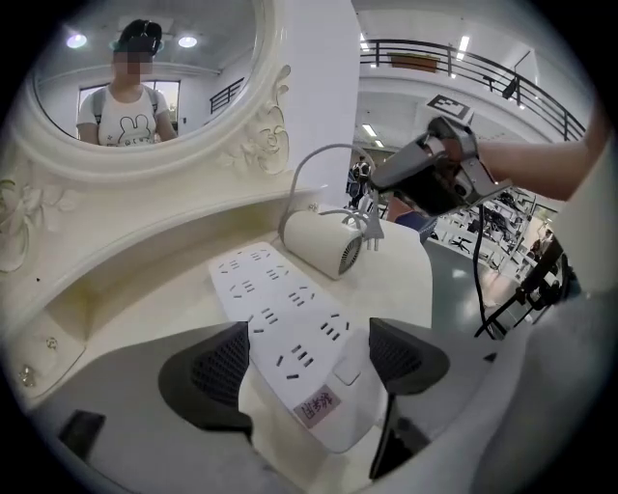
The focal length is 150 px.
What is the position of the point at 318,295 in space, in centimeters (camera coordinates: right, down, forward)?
(0.9, 4.9, 14.0)

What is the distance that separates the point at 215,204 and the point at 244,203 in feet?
0.144

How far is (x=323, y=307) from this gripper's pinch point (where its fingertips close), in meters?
0.021

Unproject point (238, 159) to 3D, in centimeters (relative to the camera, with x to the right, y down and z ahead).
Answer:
(-15.5, -19.1, 27.0)

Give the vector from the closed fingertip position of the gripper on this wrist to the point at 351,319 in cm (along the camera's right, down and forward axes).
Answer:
(3.0, 1.3, 1.1)

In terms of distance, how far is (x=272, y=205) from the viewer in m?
0.309

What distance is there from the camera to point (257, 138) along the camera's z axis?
278 mm

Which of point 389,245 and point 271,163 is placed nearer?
point 389,245

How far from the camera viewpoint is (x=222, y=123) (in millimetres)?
199

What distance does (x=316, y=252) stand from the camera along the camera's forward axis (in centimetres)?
18.9

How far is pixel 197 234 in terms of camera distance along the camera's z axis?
239 millimetres

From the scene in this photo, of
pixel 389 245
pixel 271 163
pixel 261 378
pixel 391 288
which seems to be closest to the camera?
pixel 261 378

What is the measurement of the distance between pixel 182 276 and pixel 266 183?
0.929 ft

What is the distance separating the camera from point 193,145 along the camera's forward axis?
0.581 ft

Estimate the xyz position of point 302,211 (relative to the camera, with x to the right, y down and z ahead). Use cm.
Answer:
(-1.1, -5.7, 23.1)

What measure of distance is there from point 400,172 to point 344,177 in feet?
2.826

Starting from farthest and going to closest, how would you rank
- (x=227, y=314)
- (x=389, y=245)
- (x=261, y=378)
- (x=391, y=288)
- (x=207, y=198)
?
(x=389, y=245), (x=207, y=198), (x=391, y=288), (x=227, y=314), (x=261, y=378)

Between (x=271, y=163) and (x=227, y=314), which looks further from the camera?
(x=271, y=163)

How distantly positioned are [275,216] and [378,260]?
0.767 feet

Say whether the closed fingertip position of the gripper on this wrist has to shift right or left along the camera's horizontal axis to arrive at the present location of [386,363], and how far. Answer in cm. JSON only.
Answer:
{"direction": "right", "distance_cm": 3.5}

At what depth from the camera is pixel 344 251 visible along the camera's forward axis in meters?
0.169

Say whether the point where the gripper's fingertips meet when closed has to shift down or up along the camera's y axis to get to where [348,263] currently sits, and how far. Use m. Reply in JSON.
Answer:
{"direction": "up", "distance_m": 0.031}

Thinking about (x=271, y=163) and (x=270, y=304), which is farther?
(x=271, y=163)

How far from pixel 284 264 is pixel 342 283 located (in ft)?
0.269

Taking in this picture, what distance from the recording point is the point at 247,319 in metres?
0.113

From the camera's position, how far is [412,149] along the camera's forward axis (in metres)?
0.132

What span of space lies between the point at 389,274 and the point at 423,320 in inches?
3.45
